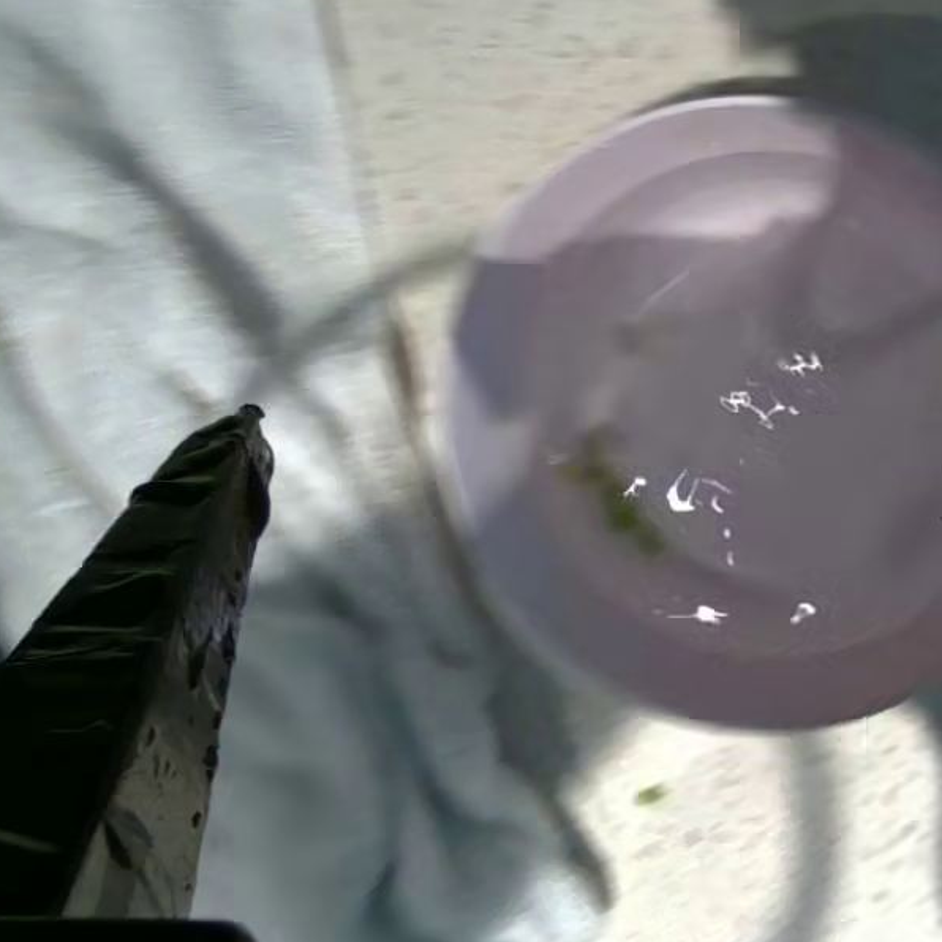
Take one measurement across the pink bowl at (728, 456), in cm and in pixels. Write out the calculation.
Real size ~ 14.1 cm
Edges: (640, 697), (852, 122)
Size in pixels = sqrt((852 - 640)**2 + (697 - 122)**2) = 613 px
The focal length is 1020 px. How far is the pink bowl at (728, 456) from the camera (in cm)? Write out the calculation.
Depth = focal length * real size / size in pixels = 1020 * 14.1 / 613 = 23.5 cm
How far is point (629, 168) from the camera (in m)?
0.226
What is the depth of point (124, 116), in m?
0.268
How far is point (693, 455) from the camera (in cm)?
24.1
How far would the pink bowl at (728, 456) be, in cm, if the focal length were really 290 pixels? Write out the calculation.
Depth = focal length * real size / size in pixels = 290 * 14.1 / 613 = 6.7 cm
